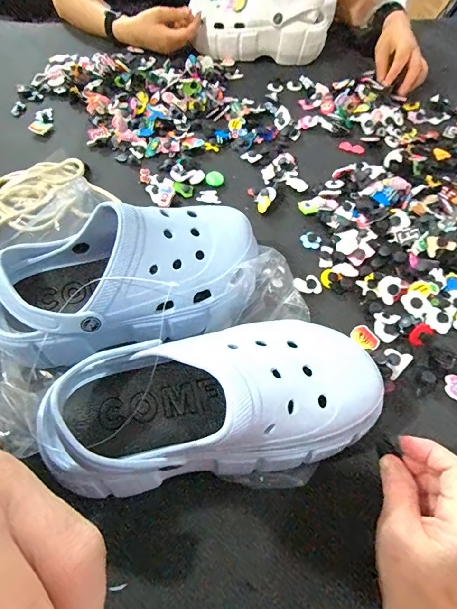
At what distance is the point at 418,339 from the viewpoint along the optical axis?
38.9 centimetres

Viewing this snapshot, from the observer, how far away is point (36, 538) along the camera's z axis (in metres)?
0.091

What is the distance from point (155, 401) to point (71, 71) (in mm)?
624

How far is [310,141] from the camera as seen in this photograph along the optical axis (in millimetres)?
563

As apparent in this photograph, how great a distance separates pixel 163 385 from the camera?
0.293 m

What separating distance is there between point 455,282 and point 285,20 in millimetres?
529

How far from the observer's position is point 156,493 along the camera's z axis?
29.9 cm

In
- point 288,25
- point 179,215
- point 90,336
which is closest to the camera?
point 90,336

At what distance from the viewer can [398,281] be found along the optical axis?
15.97 inches

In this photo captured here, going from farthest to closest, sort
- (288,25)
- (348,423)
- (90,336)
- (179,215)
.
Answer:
(288,25), (179,215), (90,336), (348,423)

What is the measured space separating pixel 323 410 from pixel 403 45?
670 mm

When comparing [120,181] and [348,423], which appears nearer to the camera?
[348,423]

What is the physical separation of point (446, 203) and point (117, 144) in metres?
0.453

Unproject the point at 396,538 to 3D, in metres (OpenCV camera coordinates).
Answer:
(0.109, 0.152, 0.255)

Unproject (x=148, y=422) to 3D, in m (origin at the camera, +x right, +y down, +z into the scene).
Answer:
(-0.061, 0.088, 0.275)

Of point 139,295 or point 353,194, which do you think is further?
point 353,194

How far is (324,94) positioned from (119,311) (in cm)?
52.5

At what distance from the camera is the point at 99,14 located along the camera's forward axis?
713 millimetres

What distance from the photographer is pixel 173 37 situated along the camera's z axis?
655mm

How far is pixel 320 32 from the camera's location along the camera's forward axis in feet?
2.116

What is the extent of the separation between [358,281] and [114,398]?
0.286 meters

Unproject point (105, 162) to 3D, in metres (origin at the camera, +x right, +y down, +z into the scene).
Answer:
(-0.183, -0.211, 0.521)

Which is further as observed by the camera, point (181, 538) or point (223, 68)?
point (223, 68)
